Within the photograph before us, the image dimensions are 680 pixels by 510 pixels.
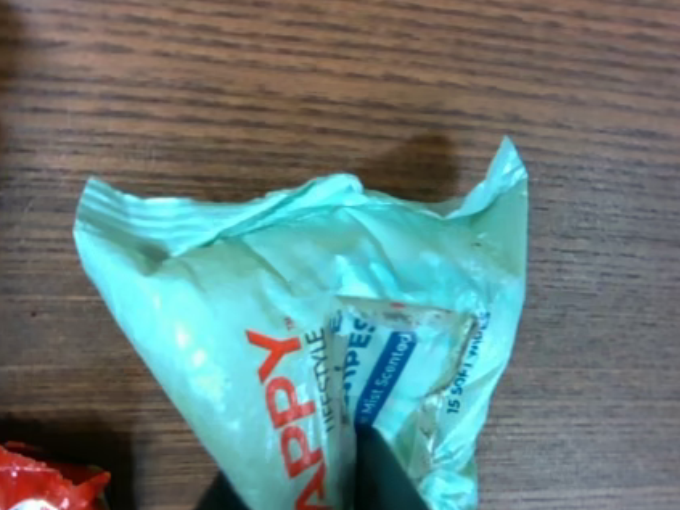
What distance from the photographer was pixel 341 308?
8.2cm

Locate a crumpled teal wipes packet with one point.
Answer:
(286,280)

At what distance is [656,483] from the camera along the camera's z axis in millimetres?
140

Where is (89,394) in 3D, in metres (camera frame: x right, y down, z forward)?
(-0.052, 0.029, 0.104)

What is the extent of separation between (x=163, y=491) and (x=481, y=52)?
11.5 centimetres

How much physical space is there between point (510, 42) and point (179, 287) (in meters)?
0.08

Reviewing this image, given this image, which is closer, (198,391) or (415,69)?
(198,391)

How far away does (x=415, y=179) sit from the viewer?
0.361ft

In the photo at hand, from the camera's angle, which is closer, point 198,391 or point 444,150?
point 198,391

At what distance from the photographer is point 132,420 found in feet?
0.35

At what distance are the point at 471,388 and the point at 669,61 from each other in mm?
84

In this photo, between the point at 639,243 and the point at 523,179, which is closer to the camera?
the point at 523,179

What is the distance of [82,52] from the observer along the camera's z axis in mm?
93

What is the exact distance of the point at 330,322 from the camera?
0.08 metres

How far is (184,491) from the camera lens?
0.11 metres

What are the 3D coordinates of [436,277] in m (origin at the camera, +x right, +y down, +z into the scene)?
(0.017, 0.004, 0.092)

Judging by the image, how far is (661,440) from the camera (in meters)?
0.14

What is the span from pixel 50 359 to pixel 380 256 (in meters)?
0.07
